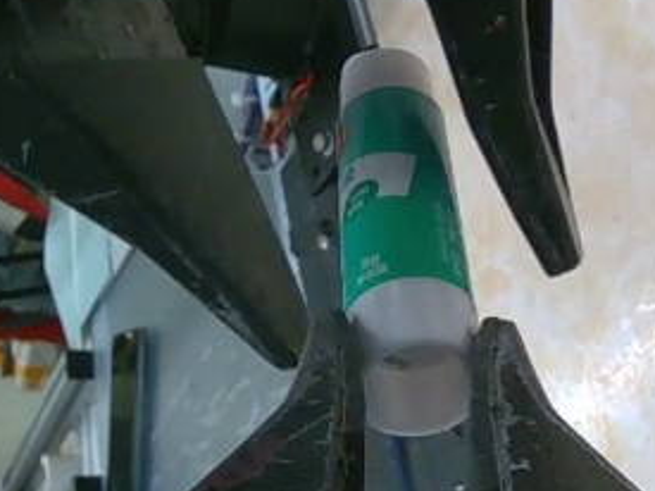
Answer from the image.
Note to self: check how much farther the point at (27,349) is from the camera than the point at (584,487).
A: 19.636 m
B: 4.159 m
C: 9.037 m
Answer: B
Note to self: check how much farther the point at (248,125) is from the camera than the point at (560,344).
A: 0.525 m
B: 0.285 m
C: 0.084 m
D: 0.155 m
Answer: B
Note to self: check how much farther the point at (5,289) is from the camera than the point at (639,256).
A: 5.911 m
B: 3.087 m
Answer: B
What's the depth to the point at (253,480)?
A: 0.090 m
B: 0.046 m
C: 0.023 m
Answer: A
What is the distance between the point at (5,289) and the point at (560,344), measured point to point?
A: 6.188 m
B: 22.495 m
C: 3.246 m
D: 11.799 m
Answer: C
